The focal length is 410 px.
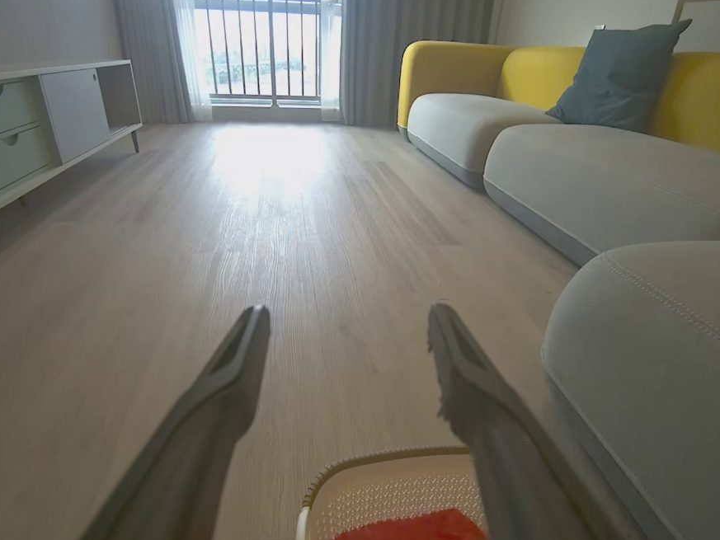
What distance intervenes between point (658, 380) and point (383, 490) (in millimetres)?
367

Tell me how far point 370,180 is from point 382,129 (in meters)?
1.38

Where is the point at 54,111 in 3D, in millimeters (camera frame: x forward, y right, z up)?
(1319, -1023, 530)

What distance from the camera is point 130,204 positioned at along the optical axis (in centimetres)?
156.5

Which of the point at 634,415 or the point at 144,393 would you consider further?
the point at 144,393

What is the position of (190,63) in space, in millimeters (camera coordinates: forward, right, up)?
(2896, -1232, 1497)

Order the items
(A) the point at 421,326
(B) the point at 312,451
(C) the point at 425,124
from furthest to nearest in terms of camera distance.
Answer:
(C) the point at 425,124 > (A) the point at 421,326 > (B) the point at 312,451

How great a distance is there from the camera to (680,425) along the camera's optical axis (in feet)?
1.48

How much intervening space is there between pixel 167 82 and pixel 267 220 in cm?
212.2

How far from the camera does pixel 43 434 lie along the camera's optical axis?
654 millimetres

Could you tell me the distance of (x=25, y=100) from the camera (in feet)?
3.93

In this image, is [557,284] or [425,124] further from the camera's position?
[425,124]

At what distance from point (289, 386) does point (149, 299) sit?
1.542 ft

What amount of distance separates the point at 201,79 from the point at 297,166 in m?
1.54

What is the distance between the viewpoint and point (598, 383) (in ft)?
1.90

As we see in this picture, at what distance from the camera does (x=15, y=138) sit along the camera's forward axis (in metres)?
1.17

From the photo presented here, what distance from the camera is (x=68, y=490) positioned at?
22.73 inches

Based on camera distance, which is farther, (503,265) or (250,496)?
(503,265)

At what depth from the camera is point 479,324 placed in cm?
98.2

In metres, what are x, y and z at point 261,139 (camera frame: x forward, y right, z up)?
(2.671, -0.650, 0.864)

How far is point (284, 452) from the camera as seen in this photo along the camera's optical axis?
2.157ft

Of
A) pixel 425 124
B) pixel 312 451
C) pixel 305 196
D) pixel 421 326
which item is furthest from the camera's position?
pixel 425 124

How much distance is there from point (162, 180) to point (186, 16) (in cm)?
173.0
